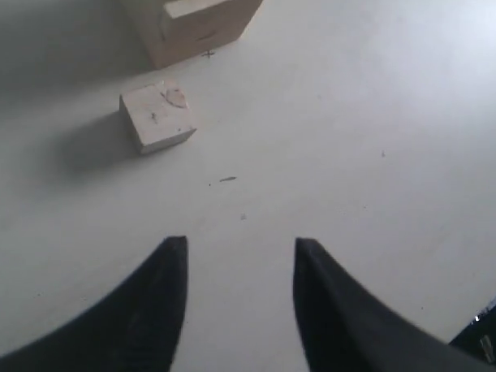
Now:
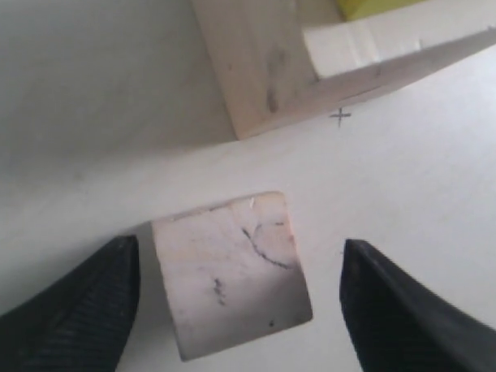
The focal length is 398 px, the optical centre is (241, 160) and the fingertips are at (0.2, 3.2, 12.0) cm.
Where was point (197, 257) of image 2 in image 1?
[142, 104]
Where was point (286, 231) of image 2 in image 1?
[180, 93]
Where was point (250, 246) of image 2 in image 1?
[165, 100]
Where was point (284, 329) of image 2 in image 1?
[187, 135]
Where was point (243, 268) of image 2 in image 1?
[163, 108]
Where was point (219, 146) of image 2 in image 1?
[147, 73]
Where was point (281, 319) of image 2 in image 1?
[183, 128]
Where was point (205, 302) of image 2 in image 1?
[149, 122]
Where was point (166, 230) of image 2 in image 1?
[127, 94]
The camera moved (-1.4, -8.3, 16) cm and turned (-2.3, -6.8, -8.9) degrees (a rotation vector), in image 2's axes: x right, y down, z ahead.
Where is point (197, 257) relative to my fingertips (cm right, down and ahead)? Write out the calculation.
Match in image 1: (142, 104)
Lens distortion: small
Without the rotation = (142, 104) rotated by (2.3, 6.8, 8.9) degrees = (201, 78)
Disparity in y = 78 - 257 = -179 px
Pixels from centre = 78 - 160 = -82 px
Depth = (focal length × move down - pixels from centre × move ahead) / disparity = (398 × (-8.3) - (-82) × 16) / (-179) = (-3303.4 - (-1312)) / (-179) = -1991.4 / (-179) = 11.1 cm
Right of the camera = (x - centre x) × depth / focal length = (197 - 241) × 11.1 / 398 = -1.2 cm
Down from the camera = (y - centre y) × depth / focal length = (257 - 160) × 11.1 / 398 = 2.7 cm
From the fingertips = (right, down, depth) - fingertips = (-1.2, 2.7, 11.1) - (0.2, 3.2, 12.0) = (-1.4, -0.5, -0.9) cm
If I closed now, would that point be between the fingertips? yes
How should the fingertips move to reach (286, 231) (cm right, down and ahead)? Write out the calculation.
Match in image 1: (180, 93)
Lens distortion: small
Without the rotation = (180, 93) rotated by (2.3, 6.8, 8.9) degrees = (240, 72)
Disparity in y = 72 - 231 = -159 px
Pixels from centre = 72 - 160 = -88 px
Depth = (focal length × move down - pixels from centre × move ahead) / disparity = (398 × (-8.3) - (-88) × 16) / (-159) = (-3303.4 - (-1408)) / (-159) = -1895.4 / (-159) = 11.9 cm
Right of the camera = (x - centre x) × depth / focal length = (286 - 241) × 11.9 / 398 = 1.3 cm
Down from the camera = (y - centre y) × depth / focal length = (231 - 160) × 11.9 / 398 = 2.1 cm
From the fingertips = (right, down, depth) - fingertips = (1.3, 2.1, 11.9) - (0.2, 3.2, 12.0) = (1.1, -1.1, -0.1) cm
If I closed now, would that point be between the fingertips? maybe
